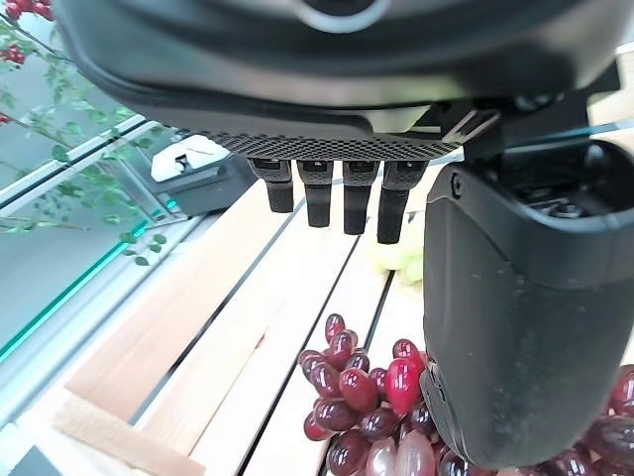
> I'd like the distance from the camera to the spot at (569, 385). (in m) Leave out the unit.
0.063
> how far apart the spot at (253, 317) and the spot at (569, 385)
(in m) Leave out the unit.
0.273
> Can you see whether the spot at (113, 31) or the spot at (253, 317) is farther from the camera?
spot at (253, 317)
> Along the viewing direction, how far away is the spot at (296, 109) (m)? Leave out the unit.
0.056
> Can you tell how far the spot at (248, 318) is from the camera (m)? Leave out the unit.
0.296
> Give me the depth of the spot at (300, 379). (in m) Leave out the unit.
0.250
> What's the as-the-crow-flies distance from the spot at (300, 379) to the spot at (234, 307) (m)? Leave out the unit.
0.094
